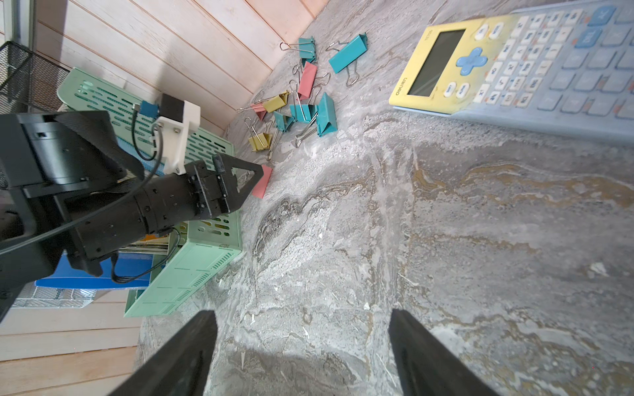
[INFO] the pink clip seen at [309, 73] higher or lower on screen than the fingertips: Higher.
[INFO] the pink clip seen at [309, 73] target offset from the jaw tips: Right 0.2 in / up 3.6 in / forward 13.3 in.
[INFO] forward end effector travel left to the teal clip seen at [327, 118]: 9.5 in.
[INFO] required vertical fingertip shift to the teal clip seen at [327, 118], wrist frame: Up 1.6 in.
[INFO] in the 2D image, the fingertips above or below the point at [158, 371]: Above.
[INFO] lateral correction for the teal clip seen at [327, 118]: Right.
